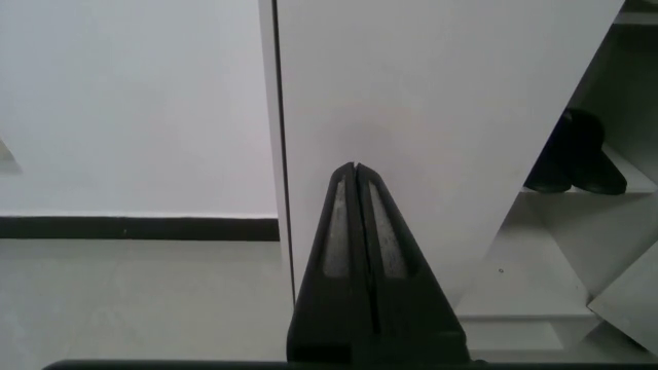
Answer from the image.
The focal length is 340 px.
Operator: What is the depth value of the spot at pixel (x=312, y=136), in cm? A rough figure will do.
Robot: 29
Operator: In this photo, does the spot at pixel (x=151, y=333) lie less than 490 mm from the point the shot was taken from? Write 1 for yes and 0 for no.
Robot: 0
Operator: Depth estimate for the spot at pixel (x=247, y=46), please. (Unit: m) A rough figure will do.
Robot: 0.52
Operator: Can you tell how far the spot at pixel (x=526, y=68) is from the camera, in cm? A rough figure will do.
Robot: 26
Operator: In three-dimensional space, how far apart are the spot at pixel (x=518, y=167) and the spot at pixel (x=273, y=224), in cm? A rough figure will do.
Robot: 54
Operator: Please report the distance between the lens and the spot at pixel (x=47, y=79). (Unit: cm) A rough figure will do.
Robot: 55
